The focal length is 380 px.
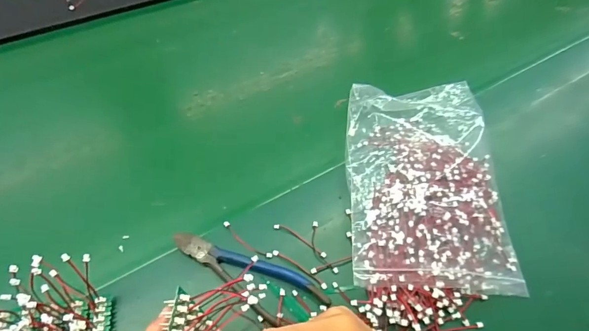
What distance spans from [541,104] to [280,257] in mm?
414

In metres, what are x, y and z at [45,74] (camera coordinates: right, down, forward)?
(-0.303, -0.111, 0.468)

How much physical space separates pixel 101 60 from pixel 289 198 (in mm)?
307

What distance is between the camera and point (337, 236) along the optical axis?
1.222 ft

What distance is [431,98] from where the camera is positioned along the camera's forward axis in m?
0.463

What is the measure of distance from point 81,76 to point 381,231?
1.331 feet

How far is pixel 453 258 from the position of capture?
0.353 m

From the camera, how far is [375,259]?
1.157ft

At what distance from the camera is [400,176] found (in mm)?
385

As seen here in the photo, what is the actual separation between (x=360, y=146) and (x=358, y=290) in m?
0.165

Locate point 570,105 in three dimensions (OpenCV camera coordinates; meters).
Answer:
(0.363, -0.080, 0.508)

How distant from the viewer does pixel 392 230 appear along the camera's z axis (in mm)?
360

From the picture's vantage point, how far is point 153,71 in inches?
20.00

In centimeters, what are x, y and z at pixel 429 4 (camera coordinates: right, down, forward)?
(23.5, -28.0, 66.8)

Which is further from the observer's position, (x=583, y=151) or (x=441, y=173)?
(x=583, y=151)

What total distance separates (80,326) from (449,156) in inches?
14.71

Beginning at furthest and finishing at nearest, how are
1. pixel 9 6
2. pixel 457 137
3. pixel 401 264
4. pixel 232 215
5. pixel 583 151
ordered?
pixel 9 6 → pixel 583 151 → pixel 457 137 → pixel 232 215 → pixel 401 264

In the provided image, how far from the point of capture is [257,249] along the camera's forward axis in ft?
1.170

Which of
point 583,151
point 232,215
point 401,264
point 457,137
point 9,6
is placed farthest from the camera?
point 9,6

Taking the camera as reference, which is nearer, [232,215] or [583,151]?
[232,215]

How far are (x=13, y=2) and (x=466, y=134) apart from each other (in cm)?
65.4

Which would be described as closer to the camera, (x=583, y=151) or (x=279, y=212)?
(x=279, y=212)

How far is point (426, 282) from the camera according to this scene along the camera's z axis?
0.335 metres
